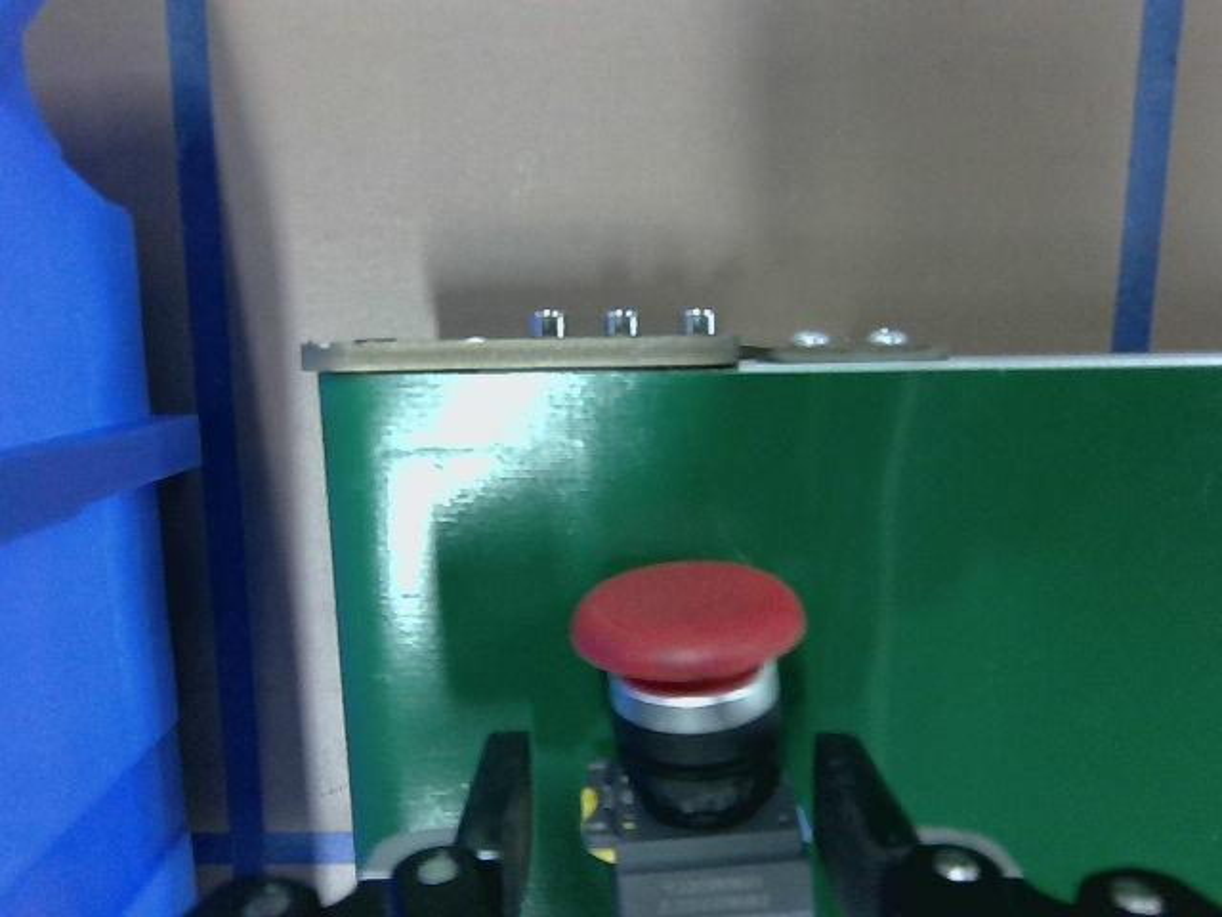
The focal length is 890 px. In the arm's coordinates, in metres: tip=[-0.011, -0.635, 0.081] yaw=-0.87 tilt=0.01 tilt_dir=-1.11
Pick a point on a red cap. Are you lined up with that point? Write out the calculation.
Red cap: pixel (690, 621)
Where the gripper would land: (684, 779)
Error right in the picture ≈ 0.000 m
Error up in the picture ≈ 0.030 m
Picture right, in the arm's axes = (cos(yaw), sin(yaw)) = (cos(-0.87), sin(-0.87)) = (0.645, -0.764)
Picture up, in the arm's axes = (-sin(yaw), cos(yaw)) = (0.764, 0.645)
Move = error right × picture right + error up × picture up = 0.000 × (0.645, -0.764) + 0.030 × (0.764, 0.645) = (0.023, 0.019) m
New position = tip + move = (-0.011, -0.635) + (0.023, 0.019) = (0.012, -0.616) m
Distance to move = √(0.023² + 0.019²) = 0.030 m
Lined up (within 0.02 m)? 0.030 ≥ 0.02, so no
